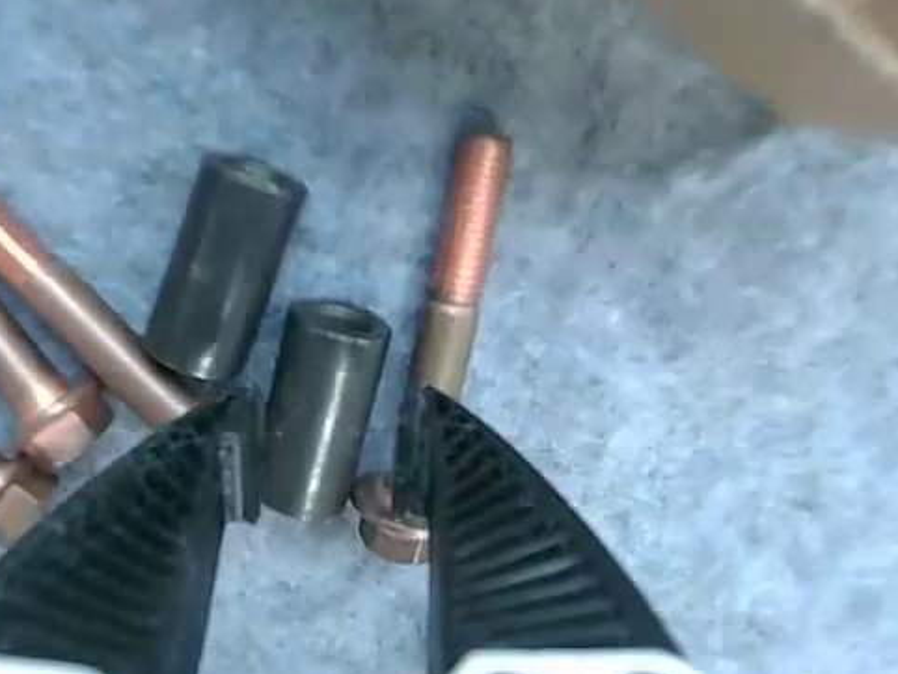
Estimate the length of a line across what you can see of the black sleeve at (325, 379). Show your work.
Real size ≈ 3.7 cm
Edge pixels: (296, 518), (343, 301)
Size in pixels = √((343 − 296)² + (518 − 301)²) = 222 px
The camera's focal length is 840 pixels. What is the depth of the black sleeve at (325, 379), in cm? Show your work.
Depth = focal length × real size / size in pixels = 840 × 3.7 / 222 = 14.0 cm
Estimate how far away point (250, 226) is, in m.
0.132
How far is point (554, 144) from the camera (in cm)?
14.2
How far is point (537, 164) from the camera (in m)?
0.143
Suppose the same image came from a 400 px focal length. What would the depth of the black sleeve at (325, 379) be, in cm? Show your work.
Depth = focal length × real size / size in pixels = 400 × 3.7 / 222 = 6.7 cm
